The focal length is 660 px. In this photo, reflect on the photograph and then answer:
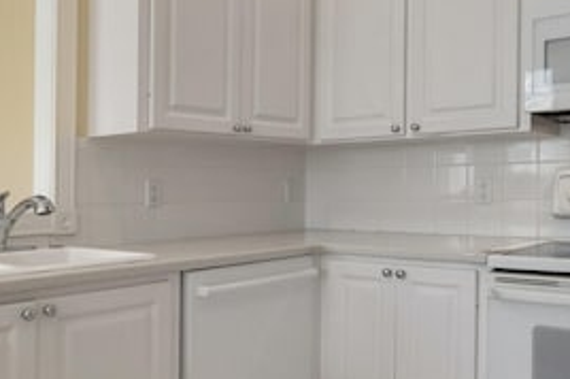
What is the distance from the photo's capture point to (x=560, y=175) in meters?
2.47

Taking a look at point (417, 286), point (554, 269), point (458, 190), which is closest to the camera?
point (554, 269)

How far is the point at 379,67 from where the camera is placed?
2.69 metres

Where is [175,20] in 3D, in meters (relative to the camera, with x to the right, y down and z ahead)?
(-0.38, -0.60, 2.30)

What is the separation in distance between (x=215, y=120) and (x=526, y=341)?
4.26 feet

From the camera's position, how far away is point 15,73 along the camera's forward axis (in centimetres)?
469

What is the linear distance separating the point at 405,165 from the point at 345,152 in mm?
336

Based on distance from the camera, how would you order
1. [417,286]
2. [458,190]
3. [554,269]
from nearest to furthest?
[554,269] → [417,286] → [458,190]

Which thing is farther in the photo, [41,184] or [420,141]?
[420,141]

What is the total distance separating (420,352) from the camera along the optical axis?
7.48ft

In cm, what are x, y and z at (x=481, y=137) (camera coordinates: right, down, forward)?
(81, -22, 267)

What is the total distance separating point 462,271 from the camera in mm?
2175

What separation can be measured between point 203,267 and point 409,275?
0.73m

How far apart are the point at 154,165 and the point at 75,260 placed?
0.56 m

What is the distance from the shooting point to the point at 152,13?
7.35ft

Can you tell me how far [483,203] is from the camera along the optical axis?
2.73 m

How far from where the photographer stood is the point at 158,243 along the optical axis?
8.36ft

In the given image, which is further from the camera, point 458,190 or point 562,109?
point 458,190

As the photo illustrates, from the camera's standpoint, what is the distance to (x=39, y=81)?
235 cm

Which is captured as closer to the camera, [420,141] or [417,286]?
[417,286]

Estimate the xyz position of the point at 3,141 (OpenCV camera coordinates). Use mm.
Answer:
(-2021, -351, 4787)

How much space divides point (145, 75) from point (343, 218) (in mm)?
1337

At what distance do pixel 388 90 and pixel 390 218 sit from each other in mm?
647
